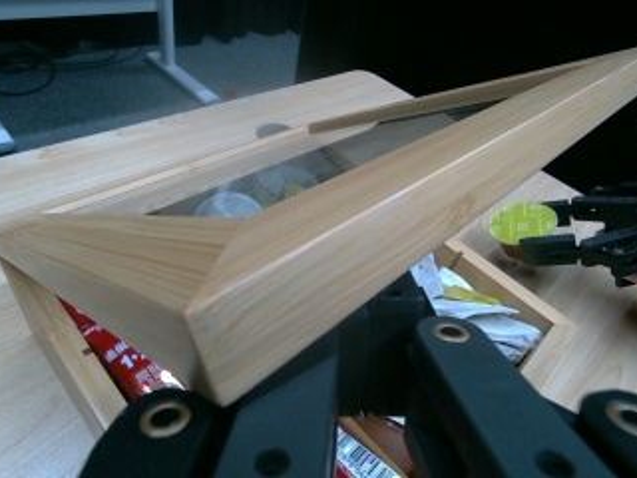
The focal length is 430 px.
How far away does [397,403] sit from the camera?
8.3 cm

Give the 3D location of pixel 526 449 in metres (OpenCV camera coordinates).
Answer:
(0.023, 0.024, 0.049)

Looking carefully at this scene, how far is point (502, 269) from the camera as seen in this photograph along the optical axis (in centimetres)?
39.4

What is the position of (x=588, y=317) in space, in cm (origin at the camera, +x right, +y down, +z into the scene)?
(23.1, 6.8, 37.4)

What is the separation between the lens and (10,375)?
0.238 metres

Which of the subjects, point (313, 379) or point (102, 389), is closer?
point (313, 379)

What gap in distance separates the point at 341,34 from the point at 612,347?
3.680 feet

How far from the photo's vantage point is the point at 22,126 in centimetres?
144.0

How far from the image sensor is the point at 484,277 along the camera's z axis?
0.894 feet

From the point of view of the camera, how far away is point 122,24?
202.3 cm

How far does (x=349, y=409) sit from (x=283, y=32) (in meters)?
2.742

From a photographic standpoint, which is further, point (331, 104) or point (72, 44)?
point (72, 44)

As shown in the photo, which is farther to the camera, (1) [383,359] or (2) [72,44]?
(2) [72,44]

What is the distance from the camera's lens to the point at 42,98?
5.183 ft

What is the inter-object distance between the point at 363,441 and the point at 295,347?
5.54 inches

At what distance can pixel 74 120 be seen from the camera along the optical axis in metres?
1.519

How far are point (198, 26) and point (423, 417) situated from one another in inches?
98.05
